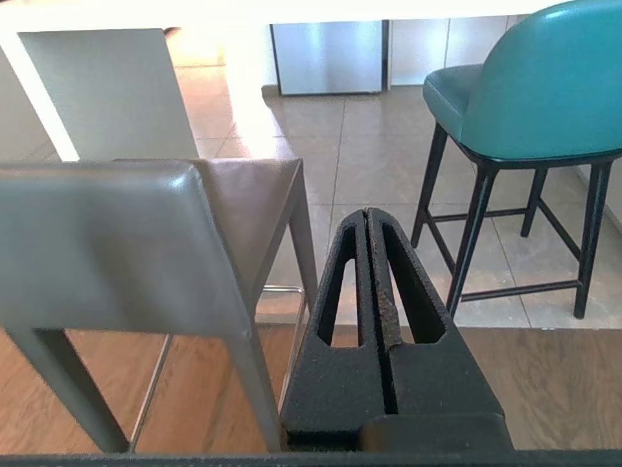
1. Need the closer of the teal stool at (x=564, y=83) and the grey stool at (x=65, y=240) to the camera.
The grey stool is nearer.
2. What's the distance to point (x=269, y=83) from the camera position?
It's about 276.1 cm away.
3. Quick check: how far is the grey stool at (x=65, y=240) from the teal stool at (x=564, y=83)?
It's about 78.6 cm.
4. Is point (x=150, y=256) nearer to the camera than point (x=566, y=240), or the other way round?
Point (x=150, y=256) is the nearer one.
